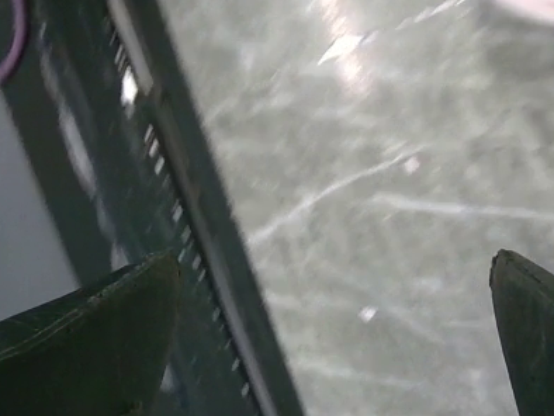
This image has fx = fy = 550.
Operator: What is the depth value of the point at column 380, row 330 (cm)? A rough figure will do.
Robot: 37 cm
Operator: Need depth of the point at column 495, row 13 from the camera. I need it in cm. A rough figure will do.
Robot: 30 cm
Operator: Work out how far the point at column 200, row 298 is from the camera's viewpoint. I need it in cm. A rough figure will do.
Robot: 43 cm
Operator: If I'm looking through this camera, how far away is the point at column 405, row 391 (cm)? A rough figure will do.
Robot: 37 cm
